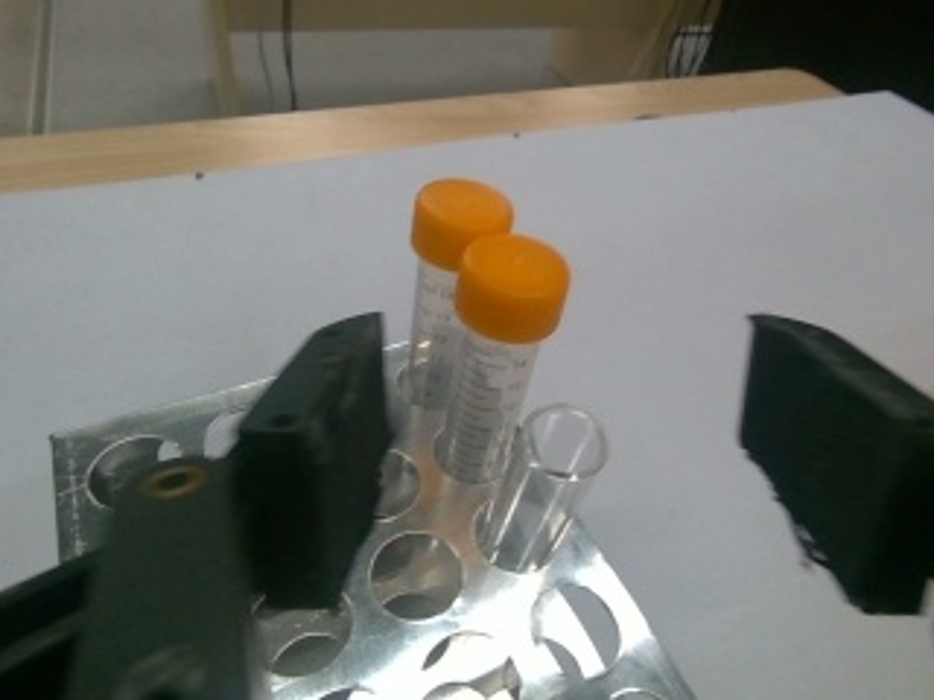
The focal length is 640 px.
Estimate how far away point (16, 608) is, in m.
0.059
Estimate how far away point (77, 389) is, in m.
0.237
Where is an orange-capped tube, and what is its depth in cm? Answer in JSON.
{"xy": [512, 287], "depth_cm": 11.2}
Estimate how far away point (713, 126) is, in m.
0.486
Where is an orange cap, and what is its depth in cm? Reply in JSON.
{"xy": [465, 211], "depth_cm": 12.8}
